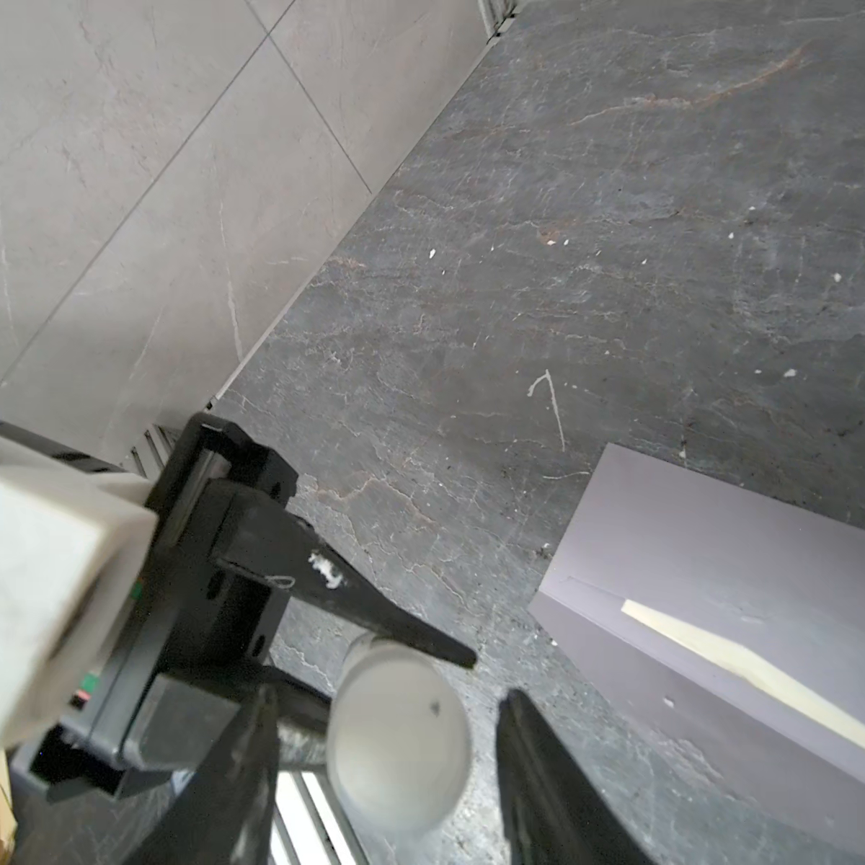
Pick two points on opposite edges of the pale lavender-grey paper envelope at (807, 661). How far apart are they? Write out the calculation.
Actual span ≈ 14.5 cm
Endpoints: (758, 805), (854, 527)
Span in pixels = √((854 - 758)² + (805 - 527)²) = 294 px
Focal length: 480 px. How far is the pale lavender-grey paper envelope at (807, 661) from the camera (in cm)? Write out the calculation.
Depth = focal length × actual span / span in pixels = 480 × 14.5 / 294 = 23.7 cm
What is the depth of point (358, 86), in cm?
62.3
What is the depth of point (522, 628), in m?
0.332
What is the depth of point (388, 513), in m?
0.425
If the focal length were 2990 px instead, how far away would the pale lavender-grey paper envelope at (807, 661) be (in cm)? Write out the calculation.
Depth = focal length × actual span / span in pixels = 2990 × 14.5 / 294 = 147.5 cm
